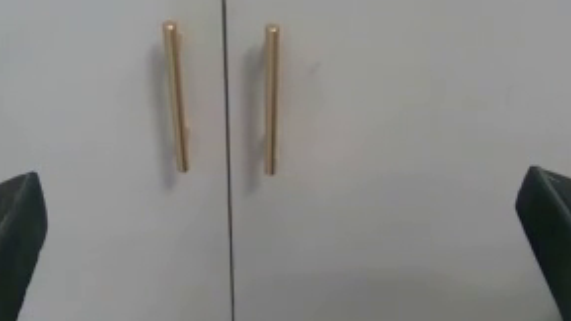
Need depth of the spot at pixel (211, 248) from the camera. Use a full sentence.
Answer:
By my estimate, the spot at pixel (211, 248) is 72.8 cm from the camera.
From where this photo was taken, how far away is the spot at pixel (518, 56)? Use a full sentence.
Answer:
The photo places the spot at pixel (518, 56) at a depth of 57.2 cm.
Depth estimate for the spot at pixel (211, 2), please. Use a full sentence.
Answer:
By my estimate, the spot at pixel (211, 2) is 53.7 cm from the camera.
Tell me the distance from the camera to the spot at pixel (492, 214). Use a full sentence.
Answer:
Measured from the camera, the spot at pixel (492, 214) is 69.4 cm away.
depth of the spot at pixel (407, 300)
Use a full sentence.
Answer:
From the lens, the spot at pixel (407, 300) is about 78.5 cm away.
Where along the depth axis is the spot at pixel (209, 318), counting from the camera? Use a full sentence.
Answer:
From where the picture was taken, the spot at pixel (209, 318) is about 81.1 cm away.
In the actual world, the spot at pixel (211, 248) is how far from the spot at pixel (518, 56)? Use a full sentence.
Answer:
A straight line from the spot at pixel (211, 248) to the spot at pixel (518, 56) would be 37.3 cm long.
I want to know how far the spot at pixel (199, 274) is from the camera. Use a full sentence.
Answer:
The z-distance from the camera to the spot at pixel (199, 274) is 75.6 cm.
